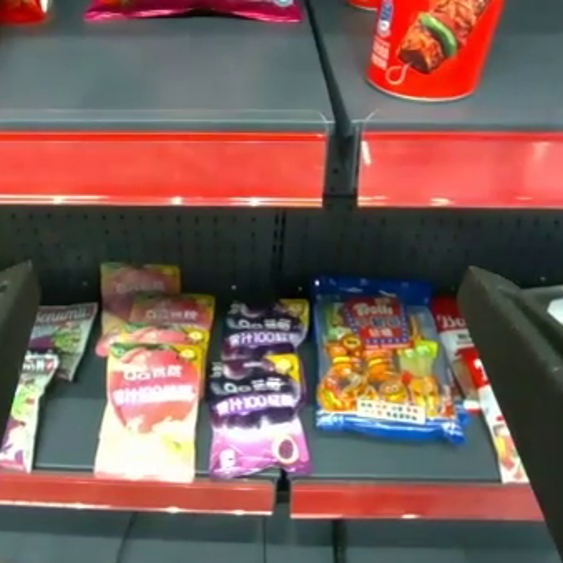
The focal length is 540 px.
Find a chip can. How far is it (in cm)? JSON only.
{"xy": [432, 32], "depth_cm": 29.1}
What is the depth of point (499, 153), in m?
0.28
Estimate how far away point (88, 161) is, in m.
0.30
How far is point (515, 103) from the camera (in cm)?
29.3
